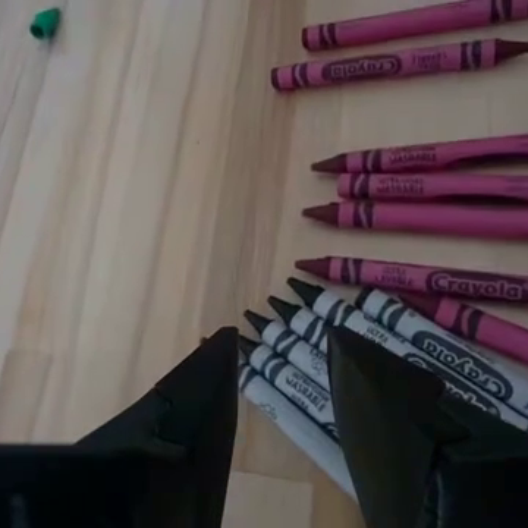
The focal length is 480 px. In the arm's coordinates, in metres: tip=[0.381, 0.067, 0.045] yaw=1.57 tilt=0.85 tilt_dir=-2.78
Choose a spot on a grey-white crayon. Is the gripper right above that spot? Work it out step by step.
Grey-white crayon: pixel (443, 345)
Spot straight below the gripper: (338, 385)
Offset right in the image ≈ 0.032 m
Offset up in the image ≈ 0.008 m
Image right, in the arm's axes = (cos(yaw), sin(yaw)) = (cos(1.57), sin(1.57)) = (0.001, 1.000)
Image up, in the arm's axes = (-sin(yaw), cos(yaw)) = (-1.000, 0.001)
Move = offset right * image right + offset up * image up = 0.032 * (0.001, 1.000) + 0.008 * (-1.000, 0.001) = (-0.008, 0.032) m
Goal = tip + move = (0.381, 0.067) + (-0.008, 0.032) = (0.373, 0.099) m
Distance to move = sqrt((-0.008)^2 + 0.032^2) = 0.033 m
Lined up (within 0.02 m)? 0.033 >= 0.02, so no
